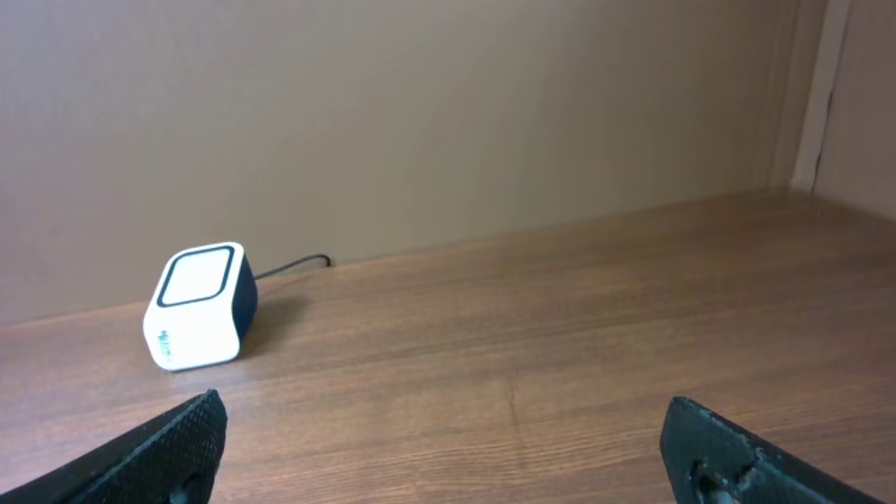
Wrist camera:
Prompt: Tell me the sideways distance I'd have to cover to line up with the scanner. In mm, please. Digits only. Count right as positive.
Response: -241

Prompt: What is the remaining forward travel for the fingers to reach the scanner? In mm, please. Digits only.
Response: 313

